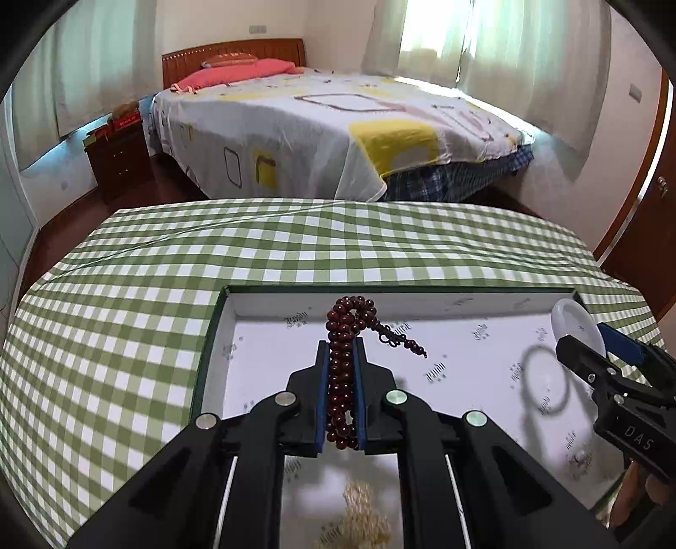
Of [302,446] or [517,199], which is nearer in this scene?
[302,446]

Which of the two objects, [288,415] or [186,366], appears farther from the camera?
[186,366]

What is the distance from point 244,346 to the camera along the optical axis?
170 millimetres

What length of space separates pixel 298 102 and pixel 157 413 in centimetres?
56.2

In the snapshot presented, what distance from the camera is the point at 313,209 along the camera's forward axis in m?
0.299

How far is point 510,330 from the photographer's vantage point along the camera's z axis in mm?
192

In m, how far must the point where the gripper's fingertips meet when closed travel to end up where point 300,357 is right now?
0.050

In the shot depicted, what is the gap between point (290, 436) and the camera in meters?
0.060

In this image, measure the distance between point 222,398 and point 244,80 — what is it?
1797mm

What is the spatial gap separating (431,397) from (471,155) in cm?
66.2

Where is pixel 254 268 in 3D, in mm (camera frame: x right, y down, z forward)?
(-78, -14, 224)

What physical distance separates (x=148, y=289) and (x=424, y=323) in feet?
0.812

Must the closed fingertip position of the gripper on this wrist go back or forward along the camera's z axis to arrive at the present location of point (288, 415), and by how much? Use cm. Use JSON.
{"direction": "back", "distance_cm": 6.3}

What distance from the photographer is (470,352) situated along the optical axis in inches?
6.99

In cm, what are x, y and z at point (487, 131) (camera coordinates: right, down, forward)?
(56.7, -59.1, 75.6)

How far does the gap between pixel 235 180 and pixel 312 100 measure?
0.969 ft

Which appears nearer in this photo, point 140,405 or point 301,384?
point 301,384

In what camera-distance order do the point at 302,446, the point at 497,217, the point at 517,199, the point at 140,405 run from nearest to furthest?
the point at 302,446, the point at 140,405, the point at 497,217, the point at 517,199

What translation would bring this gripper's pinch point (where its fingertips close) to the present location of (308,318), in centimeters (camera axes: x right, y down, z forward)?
(-2.4, -1.0, 5.5)

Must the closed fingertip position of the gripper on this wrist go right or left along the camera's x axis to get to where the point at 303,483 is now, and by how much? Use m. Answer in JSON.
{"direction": "left", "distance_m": 0.022}

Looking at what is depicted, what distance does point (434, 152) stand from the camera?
433 millimetres

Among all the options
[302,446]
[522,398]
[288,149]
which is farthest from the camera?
[288,149]

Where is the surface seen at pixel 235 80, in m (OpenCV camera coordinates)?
(-0.684, -1.312, 1.181)

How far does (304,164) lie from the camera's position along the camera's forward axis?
0.396 m

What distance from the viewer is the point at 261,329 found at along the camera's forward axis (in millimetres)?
180

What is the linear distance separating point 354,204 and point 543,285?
0.815 feet

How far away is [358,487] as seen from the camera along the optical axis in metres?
0.111
